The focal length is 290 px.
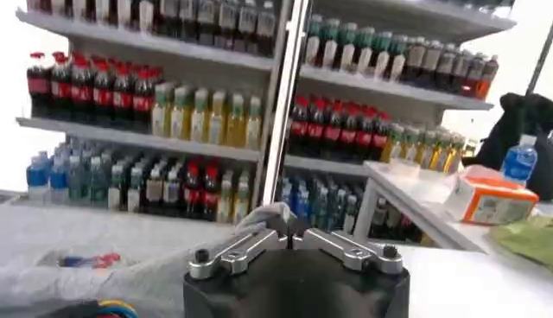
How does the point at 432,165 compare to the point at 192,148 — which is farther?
the point at 432,165

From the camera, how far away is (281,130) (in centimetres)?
101.8

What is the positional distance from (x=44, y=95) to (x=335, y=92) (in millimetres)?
1227

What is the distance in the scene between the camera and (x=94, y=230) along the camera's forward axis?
1.170 ft

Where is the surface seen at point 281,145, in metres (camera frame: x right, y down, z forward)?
(0.005, -0.068, 1.045)

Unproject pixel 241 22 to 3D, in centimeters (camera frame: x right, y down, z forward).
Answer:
(-14.4, -53.4, 106.9)

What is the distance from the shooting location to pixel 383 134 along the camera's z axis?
1213 mm

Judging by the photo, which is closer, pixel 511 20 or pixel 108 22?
pixel 108 22

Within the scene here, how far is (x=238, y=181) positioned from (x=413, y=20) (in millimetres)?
1088

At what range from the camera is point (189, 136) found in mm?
1136

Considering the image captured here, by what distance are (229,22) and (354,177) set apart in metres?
0.90

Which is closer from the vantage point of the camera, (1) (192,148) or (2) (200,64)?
(1) (192,148)

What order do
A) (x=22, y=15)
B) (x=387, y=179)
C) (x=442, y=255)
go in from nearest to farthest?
(x=442, y=255) → (x=387, y=179) → (x=22, y=15)

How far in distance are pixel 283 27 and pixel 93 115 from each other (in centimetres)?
78.5

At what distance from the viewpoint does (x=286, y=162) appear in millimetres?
1159

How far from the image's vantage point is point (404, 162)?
0.98m

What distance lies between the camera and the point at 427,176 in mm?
982

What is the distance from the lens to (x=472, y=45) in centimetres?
157.9

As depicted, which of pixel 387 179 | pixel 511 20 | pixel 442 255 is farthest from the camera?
pixel 511 20

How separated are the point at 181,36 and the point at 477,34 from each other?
1333mm

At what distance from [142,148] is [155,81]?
0.36m

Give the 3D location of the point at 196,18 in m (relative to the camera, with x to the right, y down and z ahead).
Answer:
(-0.310, -0.541, 1.056)

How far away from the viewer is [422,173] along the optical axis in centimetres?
102.7
